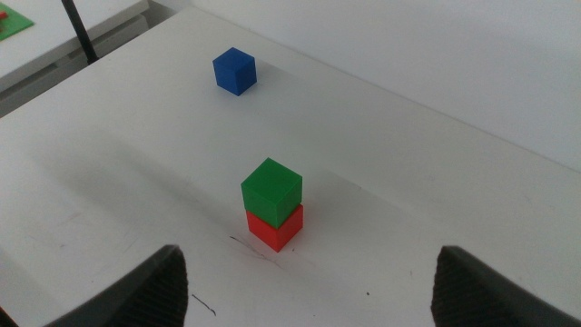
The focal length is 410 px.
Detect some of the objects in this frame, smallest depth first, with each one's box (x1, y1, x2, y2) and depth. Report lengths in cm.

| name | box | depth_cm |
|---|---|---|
| green cube | [241, 158, 302, 229] | 44.4 |
| red cube | [246, 204, 303, 253] | 49.1 |
| blue cube | [212, 47, 257, 95] | 65.9 |

